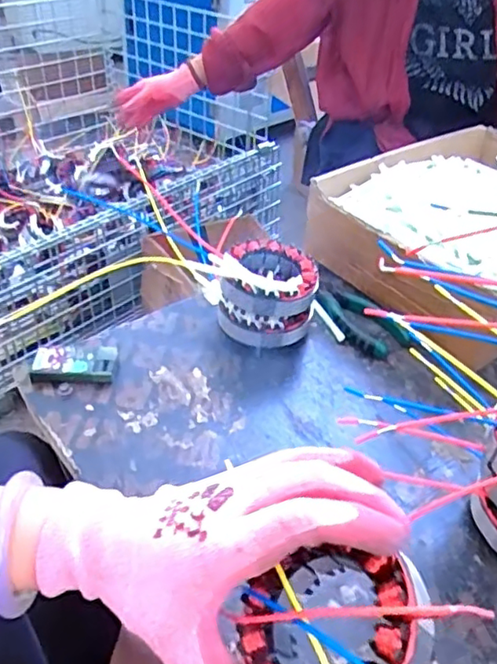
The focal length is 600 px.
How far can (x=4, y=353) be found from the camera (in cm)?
109.1

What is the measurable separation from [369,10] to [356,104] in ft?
0.539

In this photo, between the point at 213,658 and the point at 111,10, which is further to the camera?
the point at 111,10

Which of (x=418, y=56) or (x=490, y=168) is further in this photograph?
(x=418, y=56)

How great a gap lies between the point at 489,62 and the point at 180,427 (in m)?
0.808

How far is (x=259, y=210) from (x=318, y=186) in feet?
2.747

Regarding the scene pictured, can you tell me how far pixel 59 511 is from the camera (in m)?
0.314

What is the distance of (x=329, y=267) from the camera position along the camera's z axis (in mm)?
616

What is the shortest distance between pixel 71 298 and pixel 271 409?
2.373 feet

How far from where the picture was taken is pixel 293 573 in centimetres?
29.8

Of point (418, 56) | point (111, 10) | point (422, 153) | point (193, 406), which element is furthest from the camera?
point (111, 10)

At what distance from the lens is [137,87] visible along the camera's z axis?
110.6 centimetres

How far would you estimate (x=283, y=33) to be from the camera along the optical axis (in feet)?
3.251

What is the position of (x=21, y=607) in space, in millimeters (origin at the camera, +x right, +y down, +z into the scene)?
(-117, 142, 324)

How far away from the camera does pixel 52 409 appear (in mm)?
490

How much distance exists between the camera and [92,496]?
326 mm

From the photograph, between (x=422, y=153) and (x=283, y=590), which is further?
(x=422, y=153)

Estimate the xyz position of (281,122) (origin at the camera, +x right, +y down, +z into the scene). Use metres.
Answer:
(0.113, -0.718, 2.016)

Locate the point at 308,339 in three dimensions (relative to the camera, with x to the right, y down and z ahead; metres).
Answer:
(0.055, 0.007, 0.558)

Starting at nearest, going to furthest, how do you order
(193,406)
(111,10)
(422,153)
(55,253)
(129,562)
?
(129,562) < (193,406) < (422,153) < (55,253) < (111,10)

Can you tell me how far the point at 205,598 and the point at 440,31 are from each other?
3.020 feet

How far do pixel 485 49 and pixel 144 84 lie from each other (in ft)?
1.986

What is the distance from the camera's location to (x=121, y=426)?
474mm
